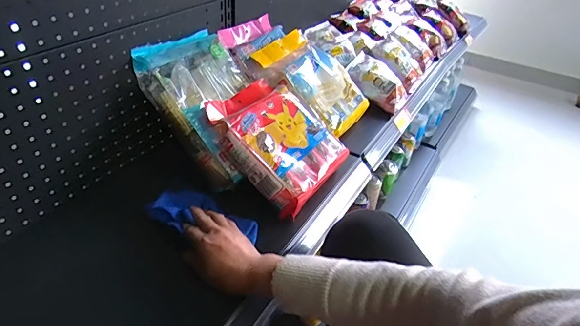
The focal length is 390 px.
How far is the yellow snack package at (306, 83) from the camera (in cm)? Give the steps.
Edges: (269, 43), (360, 117)
True span: about 25.6 cm
Span in pixels = sqrt((360 - 269)^2 + (117 - 43)^2) = 117 px
Depth = focal length * true span / span in pixels = 390 * 25.6 / 117 = 85.3 cm
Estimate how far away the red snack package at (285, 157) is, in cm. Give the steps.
Edges: (208, 101), (305, 203)
True span: about 25.2 cm
Span in pixels = sqrt((305 - 208)^2 + (203 - 101)^2) = 141 px
Depth = focal length * true span / span in pixels = 390 * 25.2 / 141 = 69.7 cm
